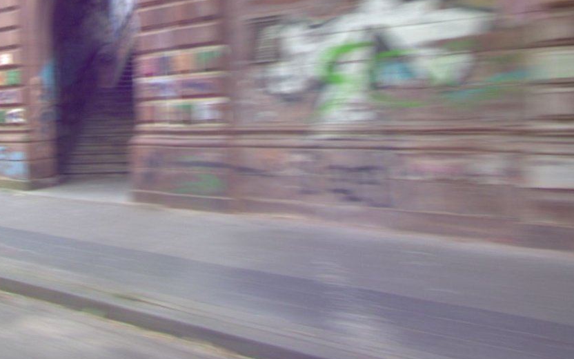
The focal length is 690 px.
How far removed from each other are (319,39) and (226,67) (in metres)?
1.21

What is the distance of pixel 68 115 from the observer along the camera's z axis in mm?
12440

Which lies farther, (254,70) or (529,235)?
(254,70)

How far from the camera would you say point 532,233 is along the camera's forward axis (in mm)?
6525

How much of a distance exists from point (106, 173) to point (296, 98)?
5.63 metres

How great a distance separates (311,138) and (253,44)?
1.28 metres

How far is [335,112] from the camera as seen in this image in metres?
7.62

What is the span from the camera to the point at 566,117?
20.7ft

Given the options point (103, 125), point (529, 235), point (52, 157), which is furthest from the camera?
point (103, 125)

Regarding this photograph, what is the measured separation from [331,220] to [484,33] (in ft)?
7.87

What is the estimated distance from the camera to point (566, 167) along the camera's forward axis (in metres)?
6.34

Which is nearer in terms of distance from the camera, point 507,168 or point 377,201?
point 507,168

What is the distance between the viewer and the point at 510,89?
22.0 feet

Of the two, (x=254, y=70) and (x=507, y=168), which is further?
(x=254, y=70)

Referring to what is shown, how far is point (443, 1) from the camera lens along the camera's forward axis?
6.92 meters

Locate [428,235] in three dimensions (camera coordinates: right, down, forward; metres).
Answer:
(1.30, 0.50, 7.01)

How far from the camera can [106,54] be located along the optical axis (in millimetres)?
16055

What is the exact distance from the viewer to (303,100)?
780 centimetres

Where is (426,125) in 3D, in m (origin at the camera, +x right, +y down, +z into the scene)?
(1.34, -0.53, 7.13)

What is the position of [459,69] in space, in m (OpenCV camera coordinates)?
(1.60, -1.03, 6.88)

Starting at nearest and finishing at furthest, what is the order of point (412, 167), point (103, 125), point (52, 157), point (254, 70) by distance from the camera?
point (412, 167)
point (254, 70)
point (52, 157)
point (103, 125)

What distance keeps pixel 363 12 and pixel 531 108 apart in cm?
185

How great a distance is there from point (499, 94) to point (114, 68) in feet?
42.6
